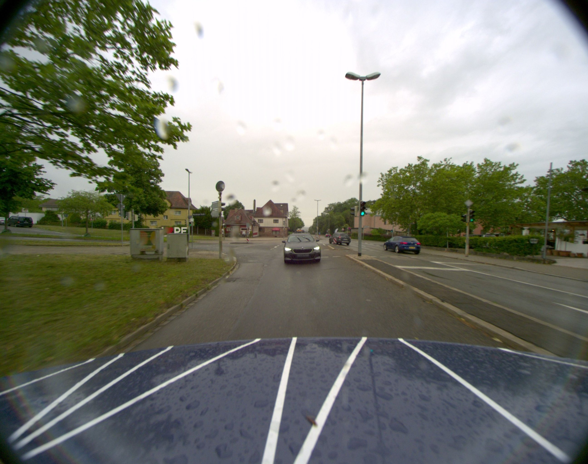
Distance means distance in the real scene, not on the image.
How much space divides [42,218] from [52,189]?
45.3m

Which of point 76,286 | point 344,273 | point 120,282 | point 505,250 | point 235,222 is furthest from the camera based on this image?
point 235,222

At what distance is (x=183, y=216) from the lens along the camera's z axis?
52.4m

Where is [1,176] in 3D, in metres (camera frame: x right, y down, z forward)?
(-21.26, -4.15, 14.93)

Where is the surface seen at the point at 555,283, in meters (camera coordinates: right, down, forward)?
(9.89, 1.86, 7.83)

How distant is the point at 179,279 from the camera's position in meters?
6.71

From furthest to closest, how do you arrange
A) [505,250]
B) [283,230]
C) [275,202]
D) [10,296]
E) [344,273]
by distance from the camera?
[275,202], [283,230], [505,250], [344,273], [10,296]

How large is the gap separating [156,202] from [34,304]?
40250mm

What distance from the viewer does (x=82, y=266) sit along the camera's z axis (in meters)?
7.57

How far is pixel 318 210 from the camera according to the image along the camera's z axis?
2213 inches

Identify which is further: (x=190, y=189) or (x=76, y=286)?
(x=190, y=189)

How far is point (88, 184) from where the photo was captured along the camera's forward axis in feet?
18.6

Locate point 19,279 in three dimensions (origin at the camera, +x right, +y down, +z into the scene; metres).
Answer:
(-7.24, 1.18, 5.41)

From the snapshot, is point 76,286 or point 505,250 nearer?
point 76,286

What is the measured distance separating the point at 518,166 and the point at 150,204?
176 ft

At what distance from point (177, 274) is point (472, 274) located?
1206 cm

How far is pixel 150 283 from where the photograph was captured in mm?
6069

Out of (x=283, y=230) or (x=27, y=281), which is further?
(x=283, y=230)

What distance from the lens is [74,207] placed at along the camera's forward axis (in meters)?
24.7

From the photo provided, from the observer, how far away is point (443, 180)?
23989 millimetres

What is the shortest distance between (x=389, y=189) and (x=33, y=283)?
1134 inches

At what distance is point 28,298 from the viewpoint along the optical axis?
427 centimetres

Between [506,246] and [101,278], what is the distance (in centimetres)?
2025
